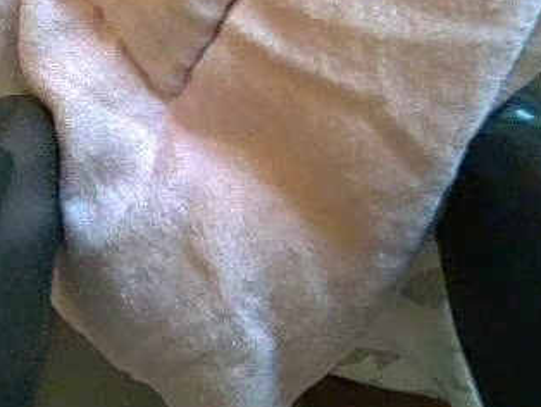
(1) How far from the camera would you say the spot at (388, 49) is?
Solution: ~7.7 cm.
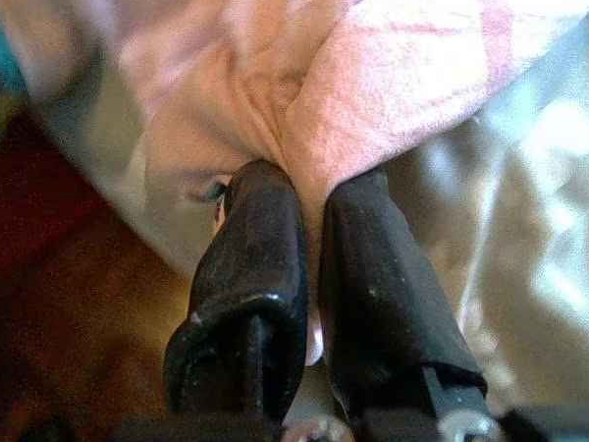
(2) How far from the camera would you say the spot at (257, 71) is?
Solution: ~8.8 cm.
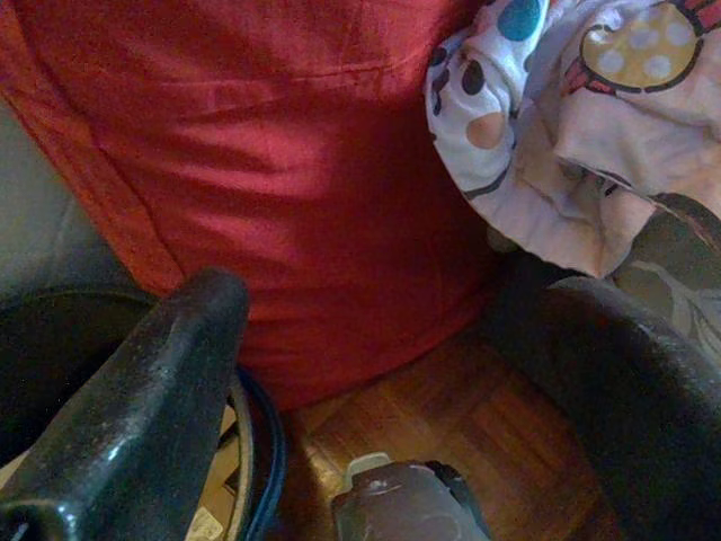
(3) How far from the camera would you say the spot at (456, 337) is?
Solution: ~50.2 cm.
